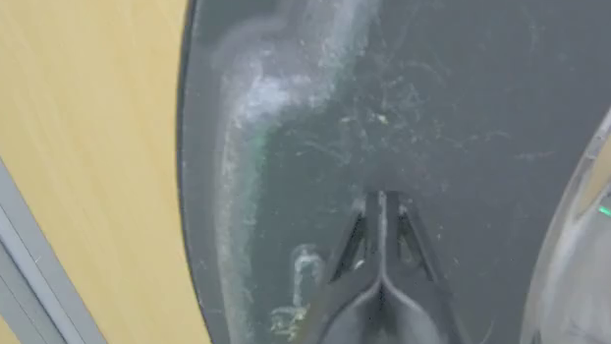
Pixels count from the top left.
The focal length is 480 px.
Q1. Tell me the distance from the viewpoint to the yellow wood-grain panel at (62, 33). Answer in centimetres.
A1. roughly 56.7 centimetres

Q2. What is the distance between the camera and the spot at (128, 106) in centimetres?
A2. roughly 62.6 centimetres

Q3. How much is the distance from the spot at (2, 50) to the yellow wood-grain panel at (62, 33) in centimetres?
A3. roughly 5.9 centimetres

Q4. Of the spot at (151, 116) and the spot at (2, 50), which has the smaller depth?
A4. the spot at (2, 50)

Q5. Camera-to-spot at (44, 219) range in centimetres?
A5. roughly 60.7 centimetres

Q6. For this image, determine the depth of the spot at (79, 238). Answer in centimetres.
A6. roughly 63.5 centimetres

